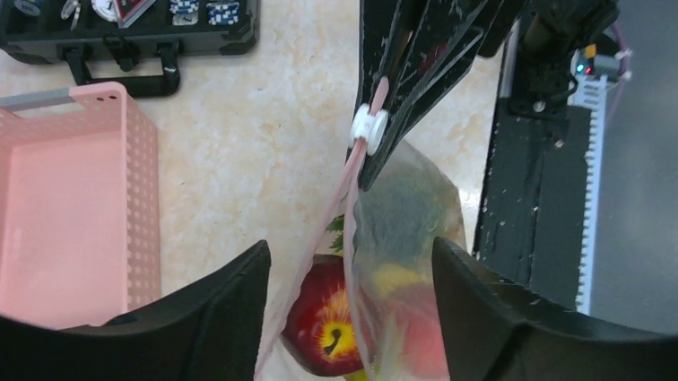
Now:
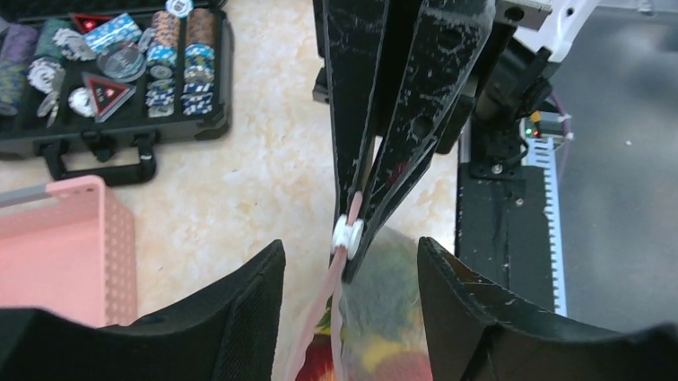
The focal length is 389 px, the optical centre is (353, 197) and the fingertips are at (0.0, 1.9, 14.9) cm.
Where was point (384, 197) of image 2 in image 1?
[414, 88]
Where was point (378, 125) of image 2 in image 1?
out of view
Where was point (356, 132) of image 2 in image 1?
[388, 3]
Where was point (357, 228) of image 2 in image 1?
[380, 120]
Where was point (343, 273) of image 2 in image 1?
[361, 173]
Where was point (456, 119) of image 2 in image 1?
[510, 7]
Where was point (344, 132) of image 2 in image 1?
[374, 2]
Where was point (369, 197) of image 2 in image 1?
[396, 86]
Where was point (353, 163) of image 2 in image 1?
[382, 43]
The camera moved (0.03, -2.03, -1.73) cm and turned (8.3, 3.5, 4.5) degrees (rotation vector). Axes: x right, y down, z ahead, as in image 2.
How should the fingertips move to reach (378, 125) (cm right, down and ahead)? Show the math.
Match in image 1: out of view, so can't triangulate
Depth ≈ 15.2 cm
Right of the camera = (x − centre x) × depth ÷ focal length = (378 − 353) × 15.2 ÷ 389 = 1.0 cm
Down from the camera = (y − centre y) × depth ÷ focal length = (125 − 197) × 15.2 ÷ 389 = -2.8 cm
From the fingertips = (right, down, depth) − fingertips = (1.0, -2.8, 15.2) − (0.0, 1.9, 14.9) = (1.0, -4.7, 0.3) cm
Would the fingertips close on that exact spot? no
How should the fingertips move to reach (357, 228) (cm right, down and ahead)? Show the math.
Match in image 1: (380, 120)
Lens distortion: small
With the camera's turn undone = (380, 120) rotated by (-8.3, -3.5, -4.5) degrees = (352, 176)
Shift in y = 176 − 228 = -52 px
Pixels from centre = 176 − 197 = -21 px
Depth = (focal length × move down − pixels from centre × move ahead) ÷ shift = (389 × (-2.03) − (-21) × (-1.73)) ÷ (-52) = (-789.67 − 36.33) ÷ (-52) = -826 ÷ (-52) = 15.9 cm
Right of the camera = (x − centre x) × depth ÷ focal length = (357 − 353) × 15.9 ÷ 389 = 0.2 cm
Down from the camera = (y − centre y) × depth ÷ focal length = (228 − 197) × 15.9 ÷ 389 = 1.3 cm
From the fingertips = (right, down, depth) − fingertips = (0.2, 1.3, 15.9) − (0.0, 1.9, 14.9) = (0.2, -0.6, 1.0) cm
Would the fingertips close on that exact spot? maybe
